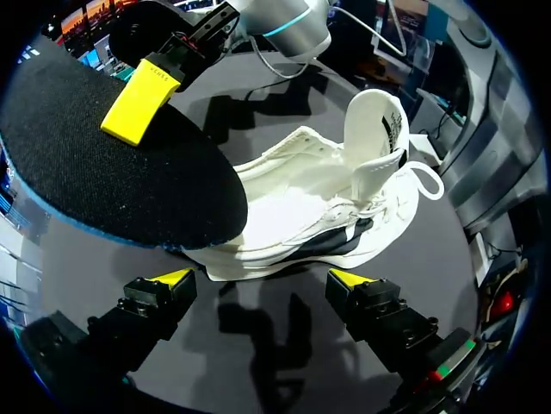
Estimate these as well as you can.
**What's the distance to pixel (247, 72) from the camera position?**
18.7 inches.

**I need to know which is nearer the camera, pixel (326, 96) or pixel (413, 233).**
Pixel (413, 233).

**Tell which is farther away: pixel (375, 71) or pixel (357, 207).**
Pixel (375, 71).

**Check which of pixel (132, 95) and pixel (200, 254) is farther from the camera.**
Pixel (200, 254).

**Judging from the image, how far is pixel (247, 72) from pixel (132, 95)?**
22.4 inches.

